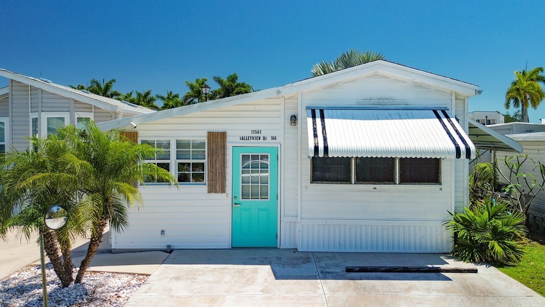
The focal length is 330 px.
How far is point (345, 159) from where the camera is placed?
7.32 metres

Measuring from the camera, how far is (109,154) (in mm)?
5219

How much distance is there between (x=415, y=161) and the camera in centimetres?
726

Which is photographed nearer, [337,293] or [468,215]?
[337,293]

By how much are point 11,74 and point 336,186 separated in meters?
11.2

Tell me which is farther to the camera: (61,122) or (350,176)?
(61,122)

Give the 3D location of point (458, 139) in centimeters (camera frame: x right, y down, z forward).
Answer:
(362, -27, 635)

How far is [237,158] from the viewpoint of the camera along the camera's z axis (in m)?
7.57

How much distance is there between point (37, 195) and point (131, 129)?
9.65 feet

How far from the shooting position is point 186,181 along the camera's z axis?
7.67m

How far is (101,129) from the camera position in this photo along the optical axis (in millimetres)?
7418

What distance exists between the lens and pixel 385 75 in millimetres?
7356

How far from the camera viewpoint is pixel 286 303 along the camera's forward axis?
5.00 m

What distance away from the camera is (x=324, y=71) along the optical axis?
1452 cm

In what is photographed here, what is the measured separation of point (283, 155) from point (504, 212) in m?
5.23

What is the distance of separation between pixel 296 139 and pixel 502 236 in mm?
4743

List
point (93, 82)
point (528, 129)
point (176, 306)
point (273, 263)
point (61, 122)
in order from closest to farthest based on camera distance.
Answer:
point (176, 306) < point (273, 263) < point (61, 122) < point (528, 129) < point (93, 82)

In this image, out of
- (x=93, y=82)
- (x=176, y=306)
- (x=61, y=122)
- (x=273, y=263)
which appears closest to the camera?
(x=176, y=306)

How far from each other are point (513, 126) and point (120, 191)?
18.8 meters

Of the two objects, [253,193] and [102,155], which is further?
[253,193]

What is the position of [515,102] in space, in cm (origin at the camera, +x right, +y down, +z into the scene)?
(2336, -487, 3114)

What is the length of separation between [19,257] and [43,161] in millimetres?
3656

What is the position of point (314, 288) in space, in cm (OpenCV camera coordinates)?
(70, 223, 549)
